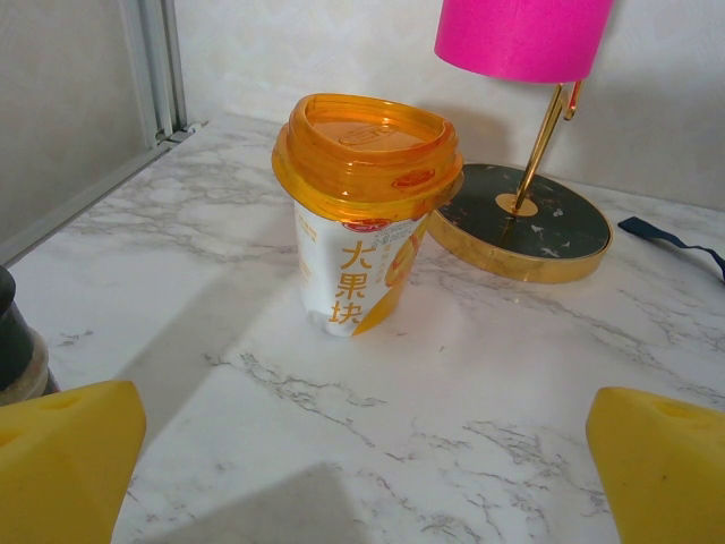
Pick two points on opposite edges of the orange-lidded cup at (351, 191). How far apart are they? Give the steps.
True size ≈ 11.0 cm
Edges: (302, 284), (399, 103)
Size in the image = √((399 − 302)² + (284 − 103)²) = 205 px
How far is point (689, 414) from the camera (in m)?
0.077
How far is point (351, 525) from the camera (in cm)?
17.8
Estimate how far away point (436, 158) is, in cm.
21.2
